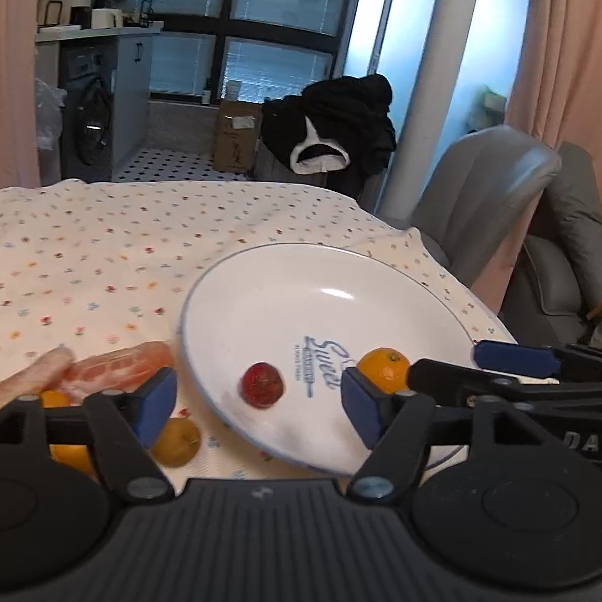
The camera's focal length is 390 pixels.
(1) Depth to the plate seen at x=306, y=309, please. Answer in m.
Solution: That's 0.299 m.
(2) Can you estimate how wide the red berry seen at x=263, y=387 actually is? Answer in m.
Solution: Just about 0.026 m.
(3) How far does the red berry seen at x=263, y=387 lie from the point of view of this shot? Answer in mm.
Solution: It's about 215 mm away.
